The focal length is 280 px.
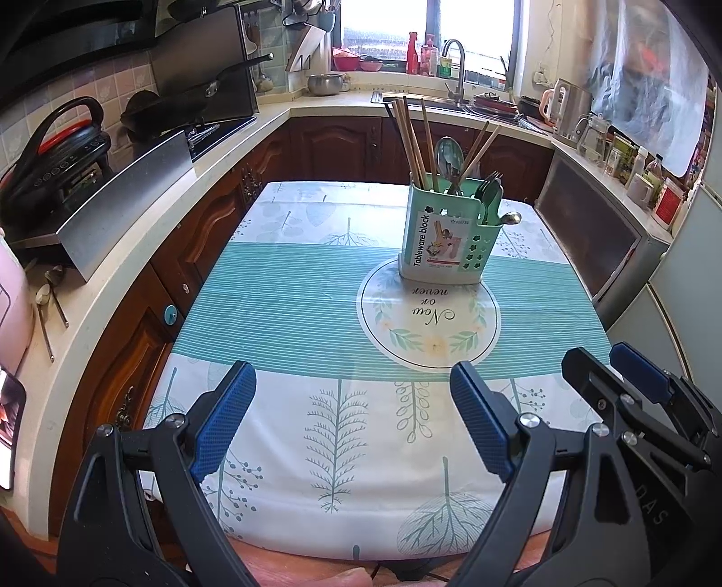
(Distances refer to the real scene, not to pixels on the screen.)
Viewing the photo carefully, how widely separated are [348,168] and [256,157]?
1.568 ft

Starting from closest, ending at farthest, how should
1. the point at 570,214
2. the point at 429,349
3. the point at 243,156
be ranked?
1. the point at 429,349
2. the point at 243,156
3. the point at 570,214

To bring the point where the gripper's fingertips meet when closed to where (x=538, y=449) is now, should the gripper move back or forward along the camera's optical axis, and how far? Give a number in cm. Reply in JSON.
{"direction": "back", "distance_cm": 7.1}

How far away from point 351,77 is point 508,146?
96.5 centimetres

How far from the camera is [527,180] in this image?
1.093 meters

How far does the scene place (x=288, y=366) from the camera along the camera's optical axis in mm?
315

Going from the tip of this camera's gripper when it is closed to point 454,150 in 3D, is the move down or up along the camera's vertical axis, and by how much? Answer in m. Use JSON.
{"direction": "up", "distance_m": 0.204}

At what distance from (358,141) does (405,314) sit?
0.943 m

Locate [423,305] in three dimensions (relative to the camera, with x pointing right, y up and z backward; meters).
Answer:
(0.093, -0.025, -0.374)

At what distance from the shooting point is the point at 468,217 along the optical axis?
0.314 metres

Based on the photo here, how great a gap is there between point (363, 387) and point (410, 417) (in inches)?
2.45

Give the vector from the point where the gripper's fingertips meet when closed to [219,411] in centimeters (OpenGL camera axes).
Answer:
(-4.7, -0.8, 4.9)

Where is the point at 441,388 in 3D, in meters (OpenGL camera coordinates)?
(0.097, -0.114, -0.292)

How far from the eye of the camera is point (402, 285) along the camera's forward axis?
40.1 cm

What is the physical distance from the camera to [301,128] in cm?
102.3

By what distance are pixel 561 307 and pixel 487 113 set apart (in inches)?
47.33

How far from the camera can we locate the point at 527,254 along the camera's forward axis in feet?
1.502

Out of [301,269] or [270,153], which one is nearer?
[301,269]

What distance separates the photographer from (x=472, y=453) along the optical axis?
236 mm

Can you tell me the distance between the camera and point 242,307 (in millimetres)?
378

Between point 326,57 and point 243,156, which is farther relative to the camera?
point 326,57

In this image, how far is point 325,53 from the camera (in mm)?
1120

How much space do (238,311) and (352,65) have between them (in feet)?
5.239

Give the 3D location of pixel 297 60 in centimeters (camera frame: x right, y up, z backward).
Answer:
(-26.1, 101.8, -92.6)

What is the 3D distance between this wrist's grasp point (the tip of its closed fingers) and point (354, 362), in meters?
0.195

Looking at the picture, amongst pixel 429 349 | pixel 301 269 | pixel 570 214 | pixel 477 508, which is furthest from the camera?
pixel 570 214

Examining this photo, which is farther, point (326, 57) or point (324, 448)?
point (326, 57)
